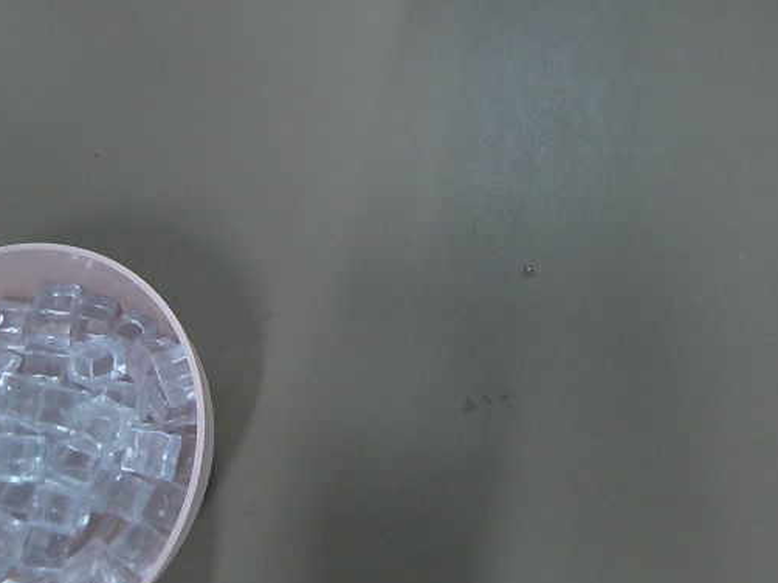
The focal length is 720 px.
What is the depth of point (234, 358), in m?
0.441
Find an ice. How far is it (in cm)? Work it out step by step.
Position in the image: (151, 455)
Edges: (128, 448), (177, 458)
Apparent span = sqrt((177 - 128)^2 + (458 - 448)^2) = 50 px
Actual span ≈ 2.6 cm
Depth = focal length * actual span / apparent span = 720 * 2.6 / 50 = 37.4 cm
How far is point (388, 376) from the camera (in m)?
0.428
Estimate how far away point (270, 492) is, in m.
0.413
